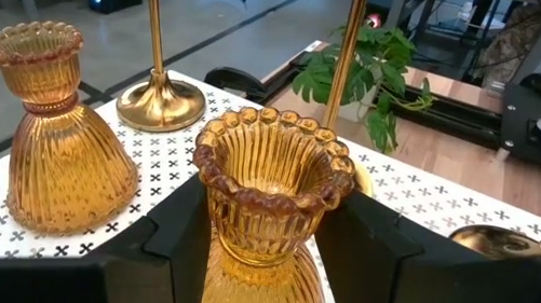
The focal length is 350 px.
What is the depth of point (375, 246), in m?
0.07
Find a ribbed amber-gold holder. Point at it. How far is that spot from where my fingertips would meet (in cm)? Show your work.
Where the fingertips would meet: pixel (264, 190), depth ≈ 11.0 cm
Ribbed amber-gold holder: pixel (71, 173), depth ≈ 17.3 cm
Ahead = object depth − fingertip depth = 17.3 − 11.0 = 6.3 cm
Right of the fingertips ≈ -8.9 cm
Down from the fingertips ≈ 0.3 cm
Total distance = √(ahead² + right² + down²) = √(6.3² + (-8.9)² + 0.3²) = 10.9 cm
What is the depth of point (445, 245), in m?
0.06
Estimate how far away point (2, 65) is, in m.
0.14
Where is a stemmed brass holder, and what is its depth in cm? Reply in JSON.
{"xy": [160, 105], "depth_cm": 25.9}
